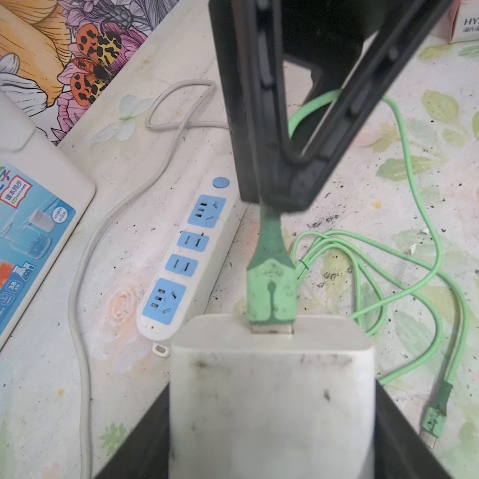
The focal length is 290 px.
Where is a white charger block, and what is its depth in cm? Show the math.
Position in the image: (273, 398)
Edge pixels: (169, 405), (375, 405)
Size in the image = 375 - 169 = 206 px
Actual size ≈ 4.9 cm
Distance = focal length · actual size / size in the image = 290 · 4.9 / 206 = 6.9 cm
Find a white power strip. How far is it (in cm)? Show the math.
Position in the image: (182, 285)
Edge pixels: (171, 243), (221, 268)
Size in the image = √((221 - 171)² + (268 - 243)²) = 56 px
Actual size ≈ 5.5 cm
Distance = focal length · actual size / size in the image = 290 · 5.5 / 56 = 28.5 cm
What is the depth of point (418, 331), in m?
0.216
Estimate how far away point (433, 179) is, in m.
0.271
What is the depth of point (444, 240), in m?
0.241
